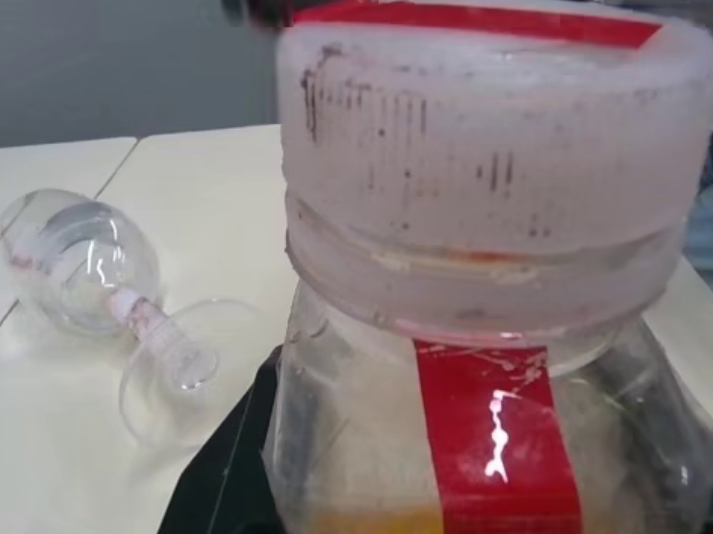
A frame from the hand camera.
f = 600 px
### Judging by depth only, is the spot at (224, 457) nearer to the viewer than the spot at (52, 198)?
Yes.

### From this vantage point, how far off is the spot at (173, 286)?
About 13.8 in.

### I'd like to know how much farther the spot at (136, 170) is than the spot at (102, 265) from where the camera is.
About 8.5 in.

